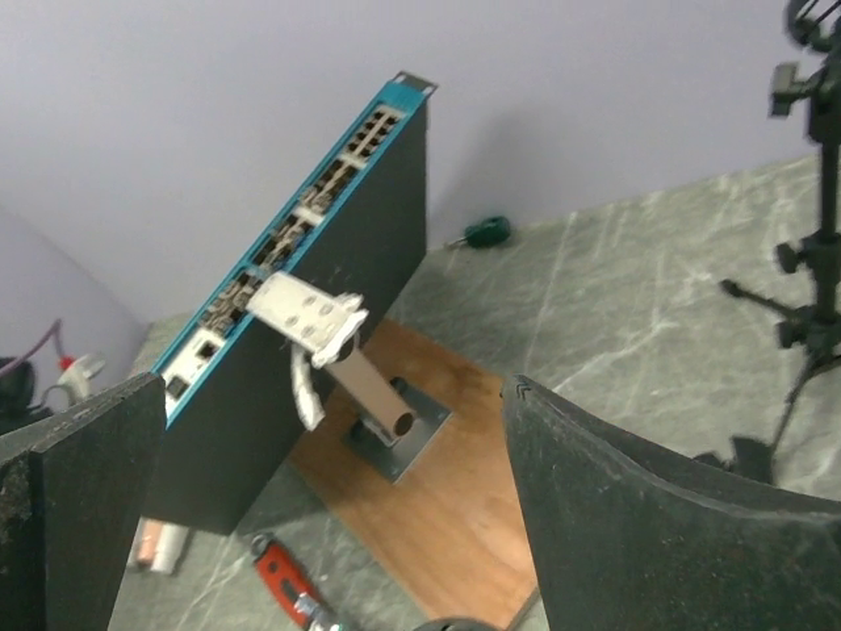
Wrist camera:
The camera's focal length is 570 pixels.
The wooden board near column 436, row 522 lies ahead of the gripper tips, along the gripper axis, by 115 mm.
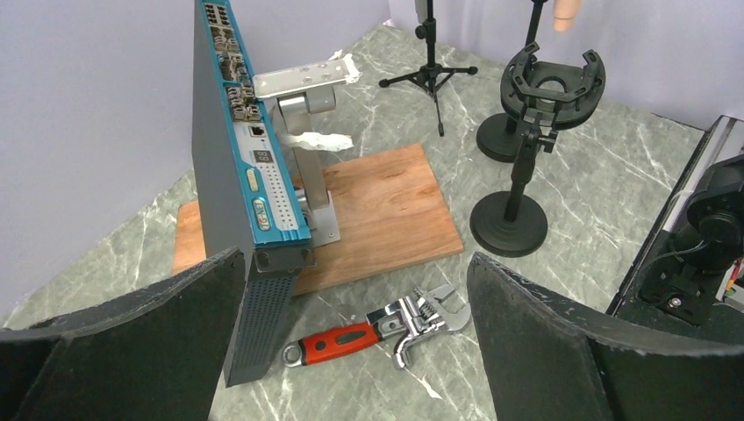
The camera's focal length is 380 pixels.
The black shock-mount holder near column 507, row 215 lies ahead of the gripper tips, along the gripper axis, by 259 mm.
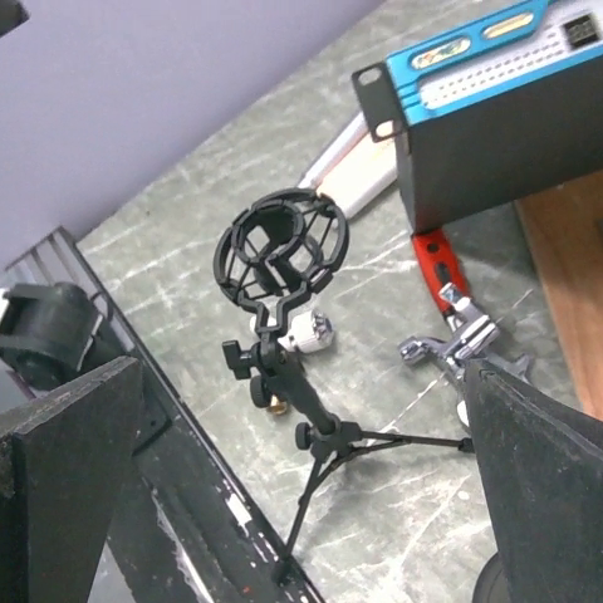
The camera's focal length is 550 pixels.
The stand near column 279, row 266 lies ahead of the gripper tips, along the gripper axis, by 159 mm.
